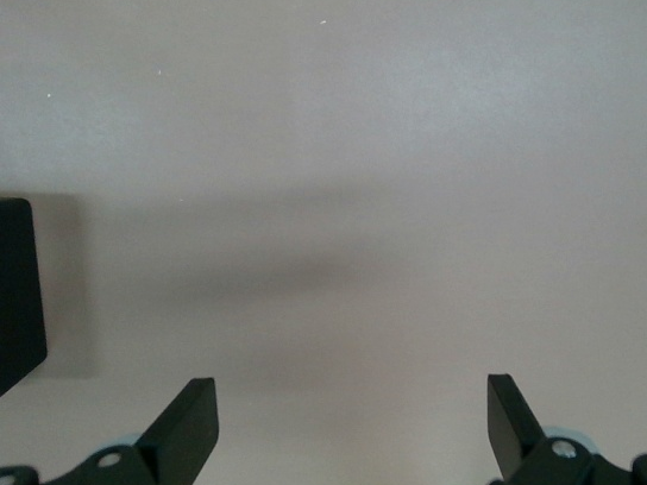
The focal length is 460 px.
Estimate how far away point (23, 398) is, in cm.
62.2
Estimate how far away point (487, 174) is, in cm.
56.8
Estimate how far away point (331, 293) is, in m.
0.595
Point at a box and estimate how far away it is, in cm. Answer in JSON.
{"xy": [18, 287], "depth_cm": 53.7}
